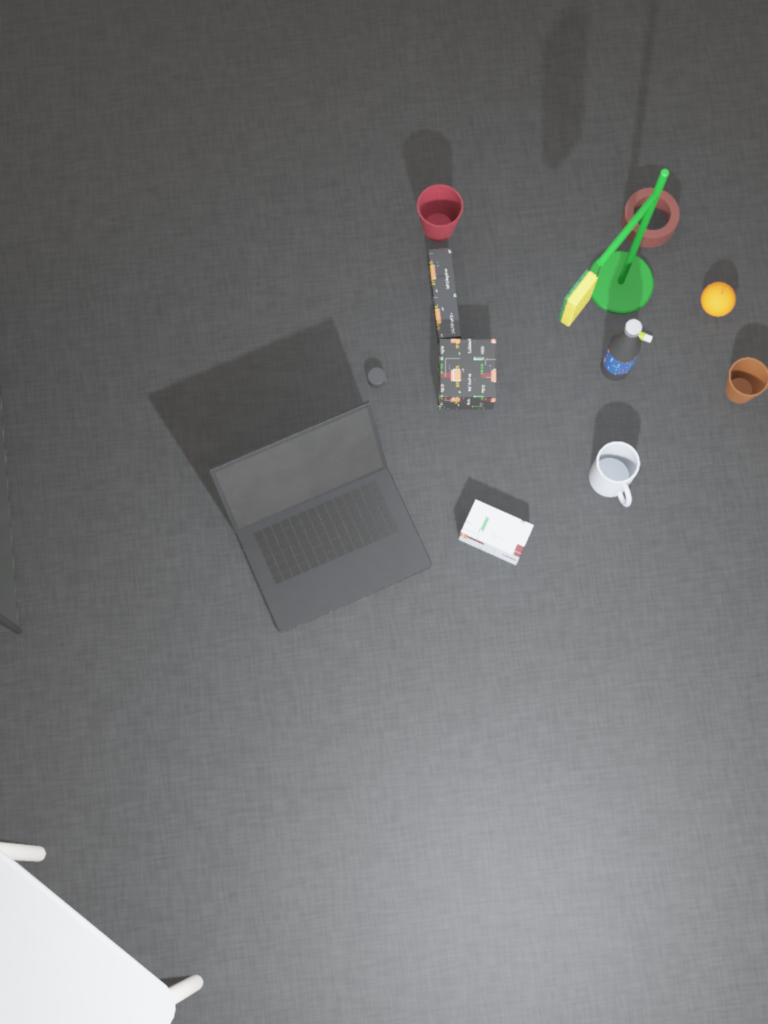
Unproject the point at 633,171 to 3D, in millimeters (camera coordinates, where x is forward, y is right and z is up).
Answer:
(3212, 521, 711)

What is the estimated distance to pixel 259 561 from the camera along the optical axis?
300.2 cm

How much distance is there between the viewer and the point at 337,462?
2977 millimetres

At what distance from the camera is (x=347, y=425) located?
2.910m

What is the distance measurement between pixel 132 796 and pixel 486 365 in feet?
3.524

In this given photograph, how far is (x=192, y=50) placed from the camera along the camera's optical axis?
3.272 m

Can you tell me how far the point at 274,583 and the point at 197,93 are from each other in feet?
3.511

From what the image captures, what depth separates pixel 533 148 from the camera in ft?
10.574

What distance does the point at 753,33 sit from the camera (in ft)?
10.787

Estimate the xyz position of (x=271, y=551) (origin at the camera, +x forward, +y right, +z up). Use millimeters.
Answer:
(3007, -220, -77)

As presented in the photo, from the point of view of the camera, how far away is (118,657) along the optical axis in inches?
116.89

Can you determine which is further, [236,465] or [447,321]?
[447,321]

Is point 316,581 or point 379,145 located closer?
point 316,581

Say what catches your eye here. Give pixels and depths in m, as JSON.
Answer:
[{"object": "box", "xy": [495, 532], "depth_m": 2.955}, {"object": "laptop", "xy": [320, 517], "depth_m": 3.023}]

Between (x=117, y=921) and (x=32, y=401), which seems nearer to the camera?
(x=117, y=921)

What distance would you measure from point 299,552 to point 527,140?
3.286 ft

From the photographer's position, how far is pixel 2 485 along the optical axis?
303.9 centimetres

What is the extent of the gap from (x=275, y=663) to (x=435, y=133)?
1.162m
